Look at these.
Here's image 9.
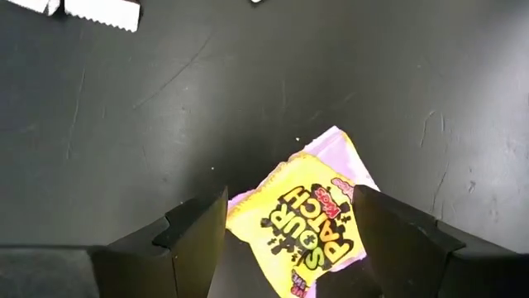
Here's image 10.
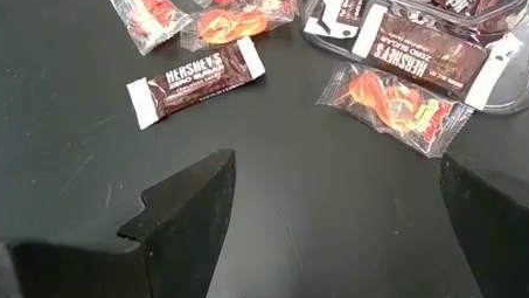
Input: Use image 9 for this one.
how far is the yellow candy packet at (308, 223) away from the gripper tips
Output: around 15mm
